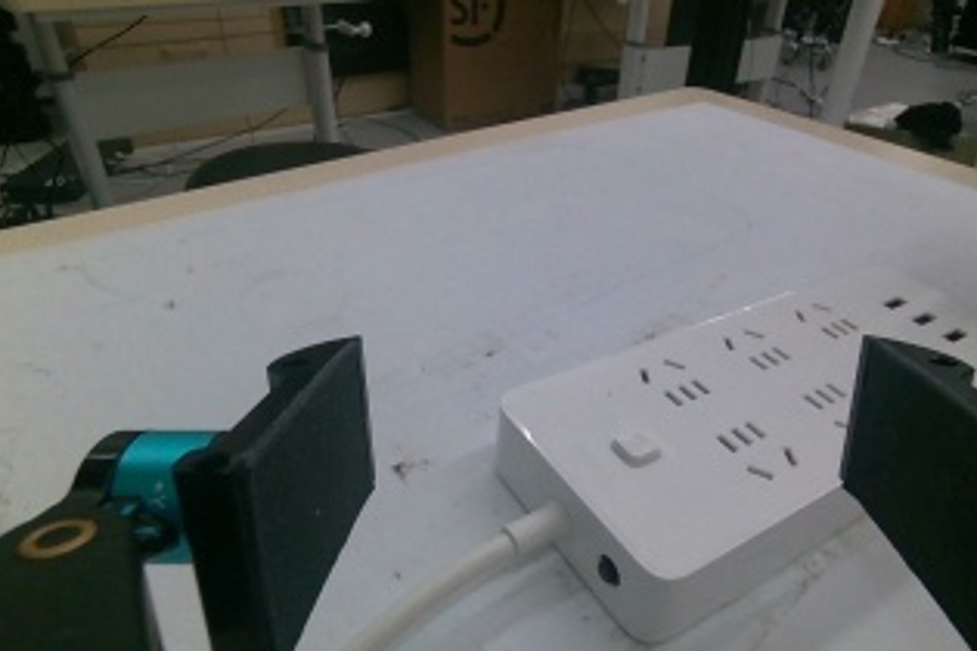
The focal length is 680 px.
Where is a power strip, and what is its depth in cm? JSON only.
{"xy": [677, 441], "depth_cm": 21.1}
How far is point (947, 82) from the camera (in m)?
3.12
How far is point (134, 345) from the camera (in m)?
0.28
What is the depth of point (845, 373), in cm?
24.7
